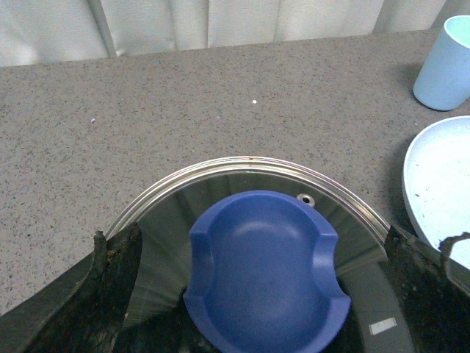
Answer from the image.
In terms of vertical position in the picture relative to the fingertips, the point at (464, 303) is further down.
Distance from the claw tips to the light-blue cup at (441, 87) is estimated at 13.6 inches.
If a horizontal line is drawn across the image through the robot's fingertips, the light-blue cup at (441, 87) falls above it.
